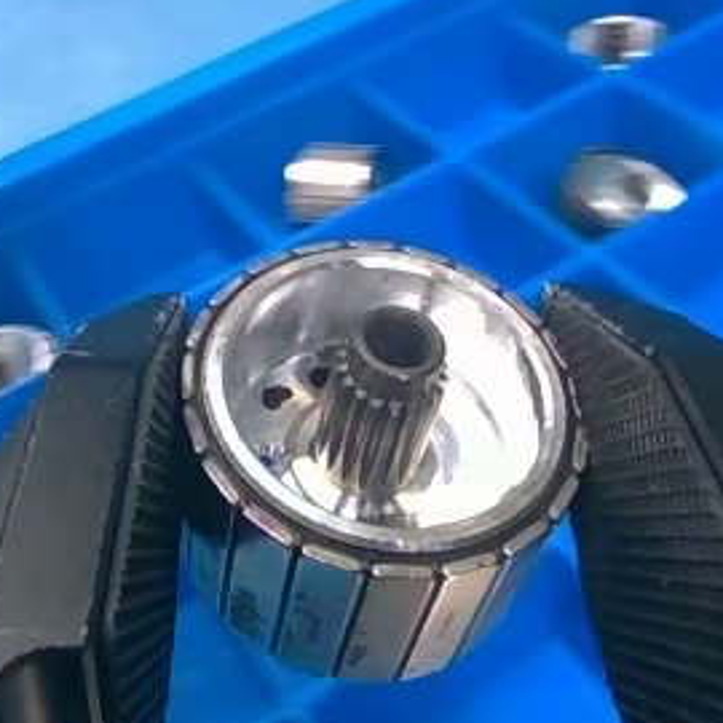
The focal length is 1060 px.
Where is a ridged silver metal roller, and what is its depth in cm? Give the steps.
Location: (386, 440)
Edge pixels: (385, 245), (385, 678)
Apparent size = 678 - 245 = 433 px
True size ≈ 3.6 cm
Distance = focal length × true size / apparent size = 1060 × 3.6 / 433 = 8.8 cm
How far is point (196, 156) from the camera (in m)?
0.28
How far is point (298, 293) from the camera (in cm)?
9.2
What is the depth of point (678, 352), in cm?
8.0
